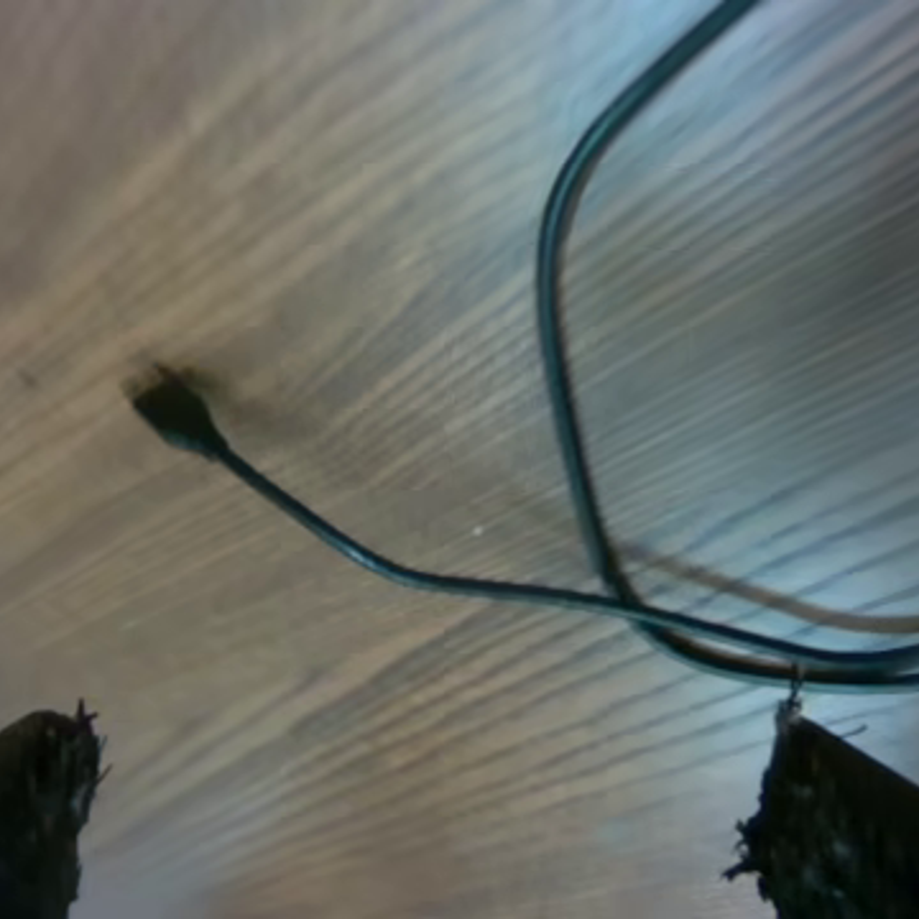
(1) How far forward, along the gripper's axis, is the plug at (169, 404) from the tips of the jaws? (in cm)
Solution: 17.9 cm forward.
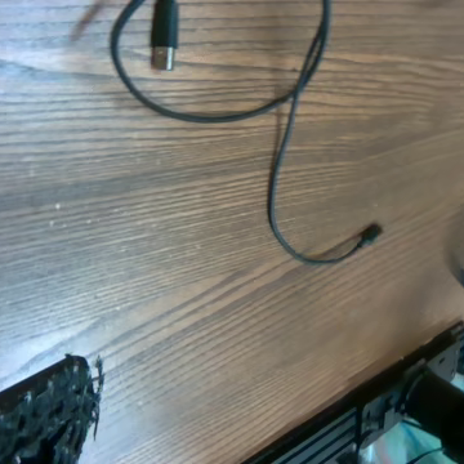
(2) How far forward, along the gripper's axis, is the plug at (161, 38) from the tips of the jaws? (in cm)
Solution: 20.0 cm forward.
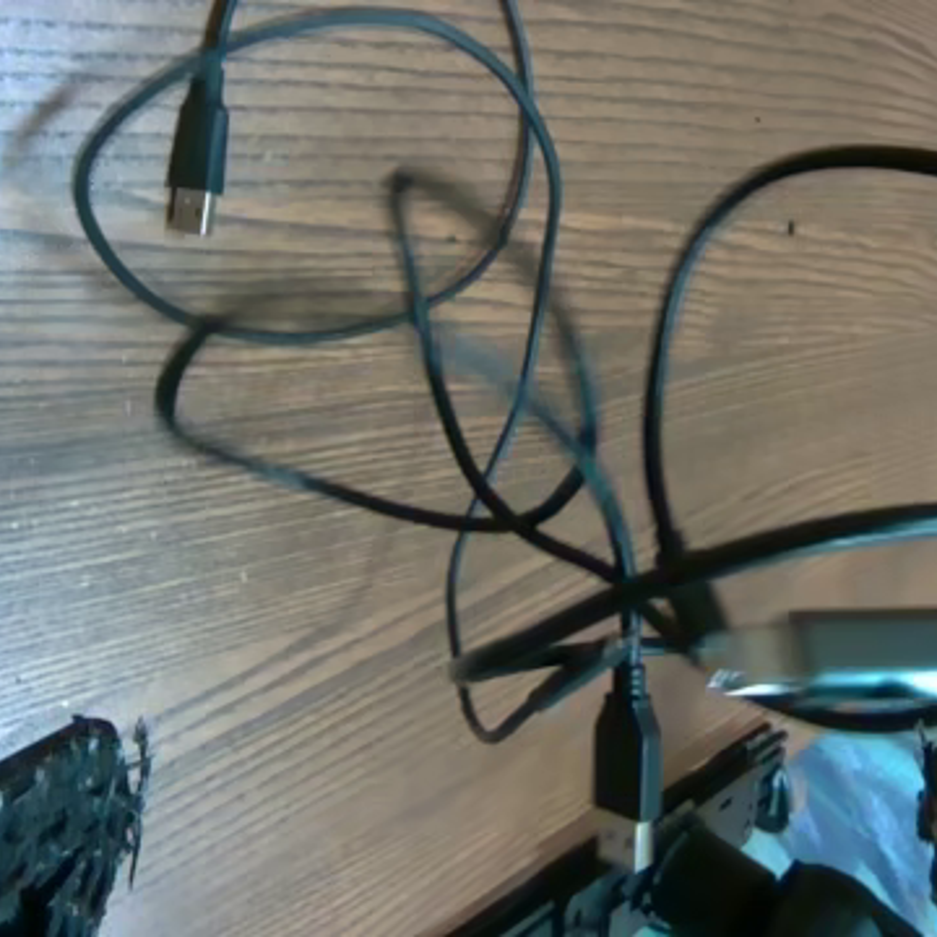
(3) How far forward, along the gripper's axis, is the plug at (201, 128) from the tips of the jaws? (in cm)
Solution: 19.9 cm forward.
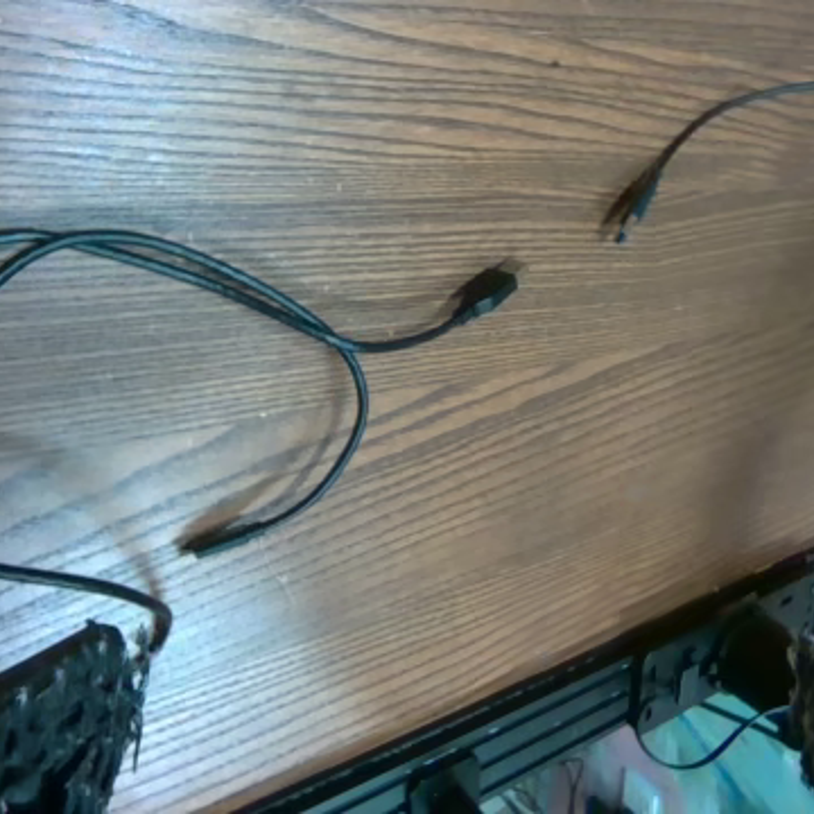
(4) How far forward, along the gripper's axis, is the plug at (491, 283) from the tips of the jaws? (in cm)
Solution: 28.3 cm forward.
